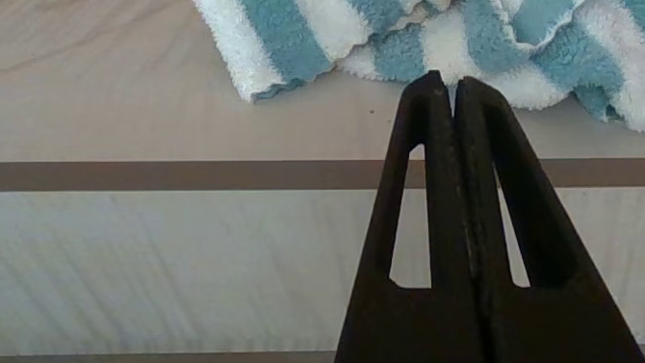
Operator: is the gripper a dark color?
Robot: yes, the gripper is black.
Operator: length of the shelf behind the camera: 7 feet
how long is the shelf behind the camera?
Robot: 7 feet
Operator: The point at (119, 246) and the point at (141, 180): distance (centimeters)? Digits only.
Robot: 6.0
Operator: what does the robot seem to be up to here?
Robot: it looks like it's getting ready to handle a piece of fabric.
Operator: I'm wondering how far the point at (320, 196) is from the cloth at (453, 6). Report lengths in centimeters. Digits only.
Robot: 14.6
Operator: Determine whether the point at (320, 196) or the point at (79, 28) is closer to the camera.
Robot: point at (320, 196)
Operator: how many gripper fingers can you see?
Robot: two fingers
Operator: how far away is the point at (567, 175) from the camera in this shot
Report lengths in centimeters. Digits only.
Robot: 32.9
